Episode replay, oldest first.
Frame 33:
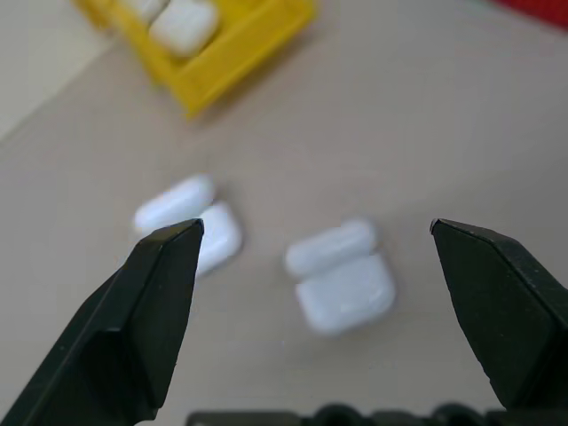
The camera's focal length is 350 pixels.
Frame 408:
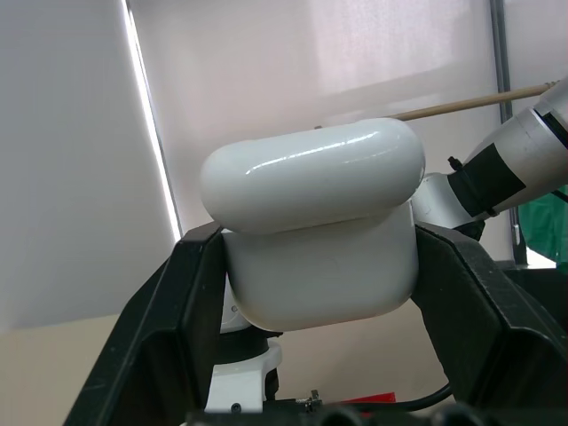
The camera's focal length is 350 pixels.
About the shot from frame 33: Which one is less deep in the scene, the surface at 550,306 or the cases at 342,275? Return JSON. {"value": "surface at 550,306"}
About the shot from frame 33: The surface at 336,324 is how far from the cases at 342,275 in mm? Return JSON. {"value_mm": 24}
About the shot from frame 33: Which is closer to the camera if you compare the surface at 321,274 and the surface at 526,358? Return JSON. {"value": "surface at 526,358"}
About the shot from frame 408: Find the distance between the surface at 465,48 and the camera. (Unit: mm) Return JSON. {"value_mm": 979}
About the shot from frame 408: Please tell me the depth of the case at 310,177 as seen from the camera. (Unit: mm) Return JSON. {"value_mm": 74}
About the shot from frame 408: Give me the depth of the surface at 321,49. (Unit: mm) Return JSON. {"value_mm": 1001}
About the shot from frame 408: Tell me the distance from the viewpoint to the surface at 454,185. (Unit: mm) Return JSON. {"value_mm": 297}
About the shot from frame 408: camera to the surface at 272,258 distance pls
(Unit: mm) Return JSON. {"value_mm": 88}
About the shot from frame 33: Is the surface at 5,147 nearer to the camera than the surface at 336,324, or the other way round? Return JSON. {"value": "surface at 336,324"}
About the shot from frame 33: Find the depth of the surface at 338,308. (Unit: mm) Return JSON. {"value_mm": 166}
